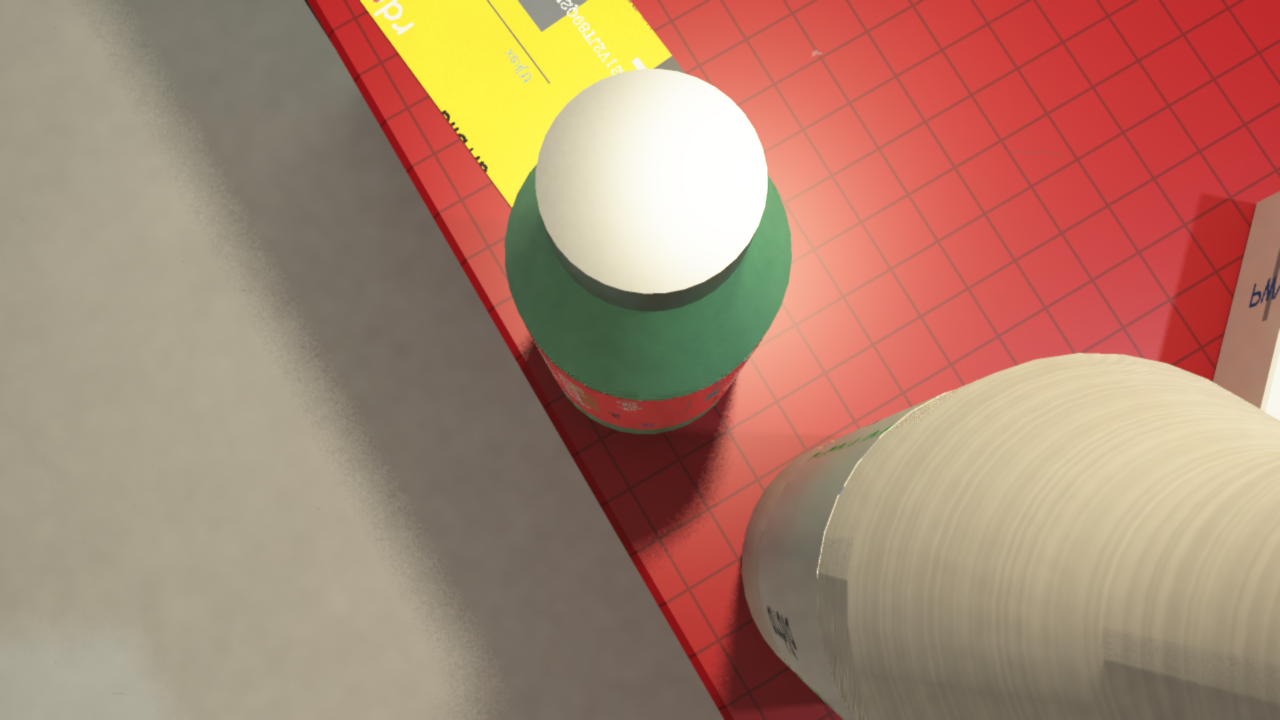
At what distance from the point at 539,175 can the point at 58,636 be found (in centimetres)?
88.0

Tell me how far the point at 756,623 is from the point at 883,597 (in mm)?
142

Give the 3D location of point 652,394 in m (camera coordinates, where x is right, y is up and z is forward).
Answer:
(0.002, -0.006, 0.190)

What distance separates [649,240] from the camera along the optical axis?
0.150 meters

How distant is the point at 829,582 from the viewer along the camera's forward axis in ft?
0.488

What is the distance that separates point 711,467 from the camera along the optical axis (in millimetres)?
275

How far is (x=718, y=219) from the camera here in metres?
0.151

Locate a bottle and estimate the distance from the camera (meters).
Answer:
(648, 249), 0.150 meters

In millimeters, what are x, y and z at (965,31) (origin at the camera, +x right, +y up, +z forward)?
(81, 81, 290)

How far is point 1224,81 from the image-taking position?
0.946 ft

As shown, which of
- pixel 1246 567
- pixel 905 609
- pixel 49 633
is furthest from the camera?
pixel 49 633

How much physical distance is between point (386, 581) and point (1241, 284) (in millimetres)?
724

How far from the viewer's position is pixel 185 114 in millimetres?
941

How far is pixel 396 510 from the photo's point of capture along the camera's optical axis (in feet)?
2.948

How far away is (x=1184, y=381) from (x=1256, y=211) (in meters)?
0.183

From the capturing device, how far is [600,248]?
0.492ft

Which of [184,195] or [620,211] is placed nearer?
[620,211]

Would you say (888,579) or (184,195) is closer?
(888,579)
